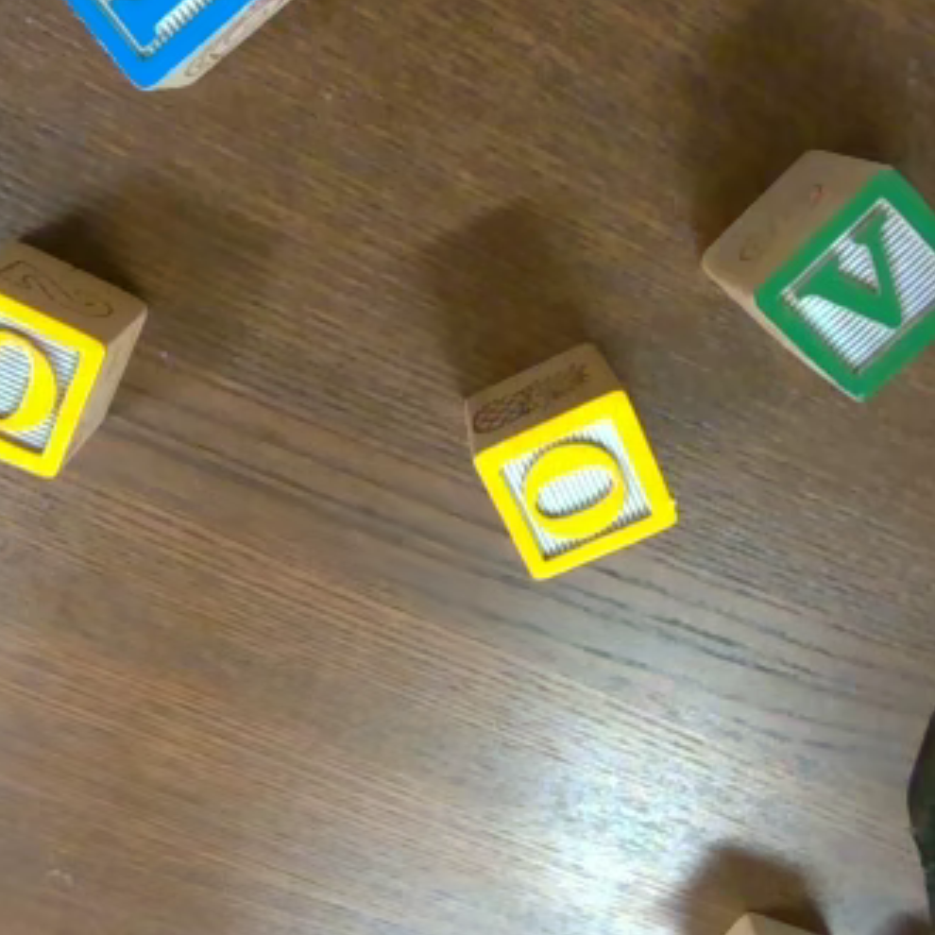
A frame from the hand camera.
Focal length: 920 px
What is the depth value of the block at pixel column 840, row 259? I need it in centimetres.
Around 15.4 cm.
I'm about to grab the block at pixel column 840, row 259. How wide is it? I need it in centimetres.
My estimate is 4.0 cm.
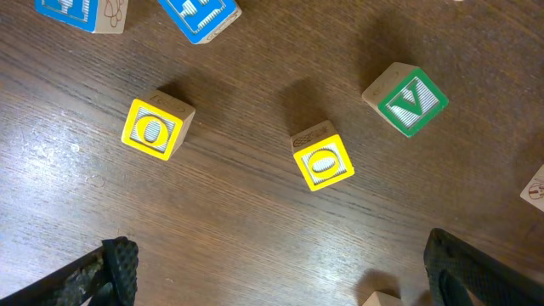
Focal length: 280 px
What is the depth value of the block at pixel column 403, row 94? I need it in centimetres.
Around 15.3 cm.
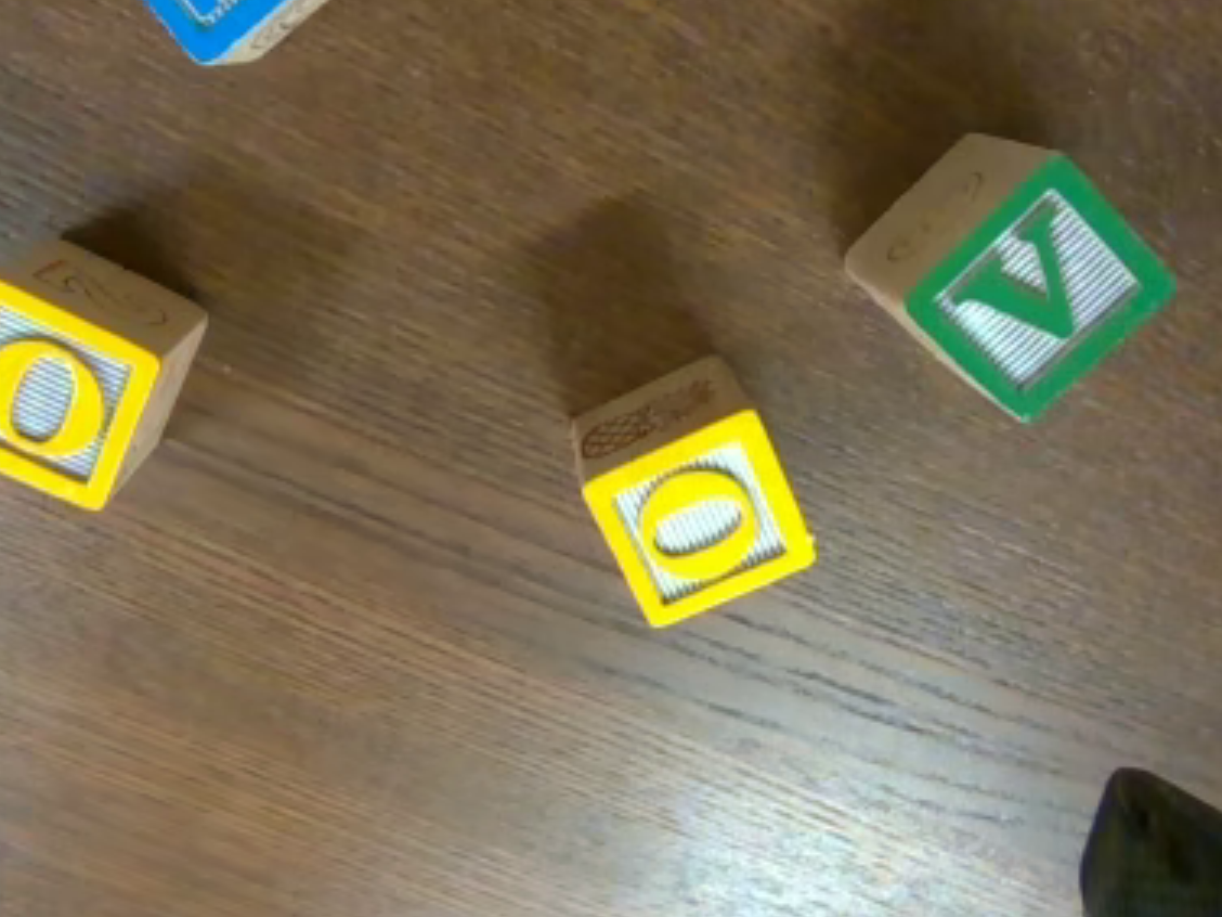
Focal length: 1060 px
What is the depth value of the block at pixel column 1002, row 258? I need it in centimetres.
Around 15.4 cm.
